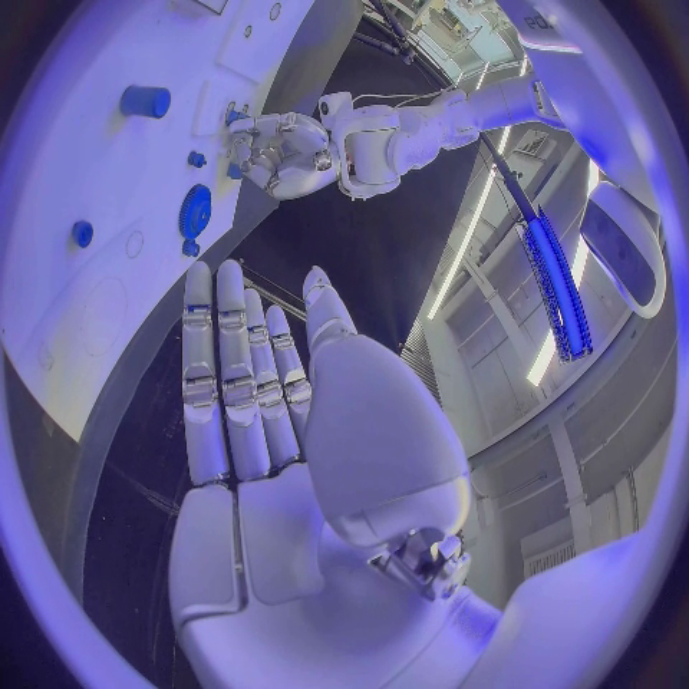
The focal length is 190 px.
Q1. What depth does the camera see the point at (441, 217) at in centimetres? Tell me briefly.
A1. 115.6 centimeters from the camera.

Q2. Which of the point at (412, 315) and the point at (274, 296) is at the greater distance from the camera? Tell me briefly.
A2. The point at (412, 315) is further away.

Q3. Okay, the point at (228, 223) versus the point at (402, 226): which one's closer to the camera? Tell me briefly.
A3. The point at (228, 223) is closest.

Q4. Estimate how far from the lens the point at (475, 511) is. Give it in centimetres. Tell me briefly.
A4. I'd estimate 117.2 centimeters.

